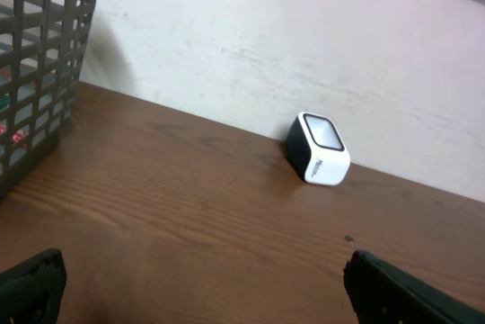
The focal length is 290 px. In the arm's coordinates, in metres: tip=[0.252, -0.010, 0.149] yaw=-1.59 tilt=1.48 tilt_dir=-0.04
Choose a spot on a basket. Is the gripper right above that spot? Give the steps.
Basket: pixel (4, 108)
Spot straight below the gripper: below the picture
Gap right in the picture ≈ -0.147 m
Gap up in the picture ≈ 0.152 m
Picture right, in the arm's axes = (cos(yaw), sin(yaw)) = (cos(-1.59), sin(-1.59)) = (-0.019, -1.000)
Picture up, in the arm's axes = (-sin(yaw), cos(yaw)) = (1.000, -0.019)
Move = gap right × picture right + gap up × picture up = -0.147 × (-0.019, -1.000) + 0.152 × (1.000, -0.019) = (0.155, 0.144) m
Goal = tip + move = (0.252, -0.010) + (0.155, 0.144) = (0.407, 0.134) m
Length of the move = √(0.155² + 0.144²) = 0.212 m
Lined up (within 0.02 m)? 0.212 ≥ 0.02, so no
